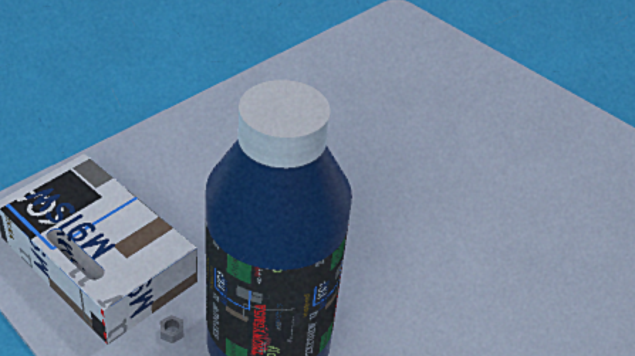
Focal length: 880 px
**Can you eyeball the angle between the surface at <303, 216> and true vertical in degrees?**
28 deg

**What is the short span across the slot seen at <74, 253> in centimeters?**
0.8 cm

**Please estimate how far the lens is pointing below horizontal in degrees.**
43 deg

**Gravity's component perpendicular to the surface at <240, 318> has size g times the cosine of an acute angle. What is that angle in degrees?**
90 deg

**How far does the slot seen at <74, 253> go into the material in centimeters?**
1.4 cm

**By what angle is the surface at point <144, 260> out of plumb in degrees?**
90 deg

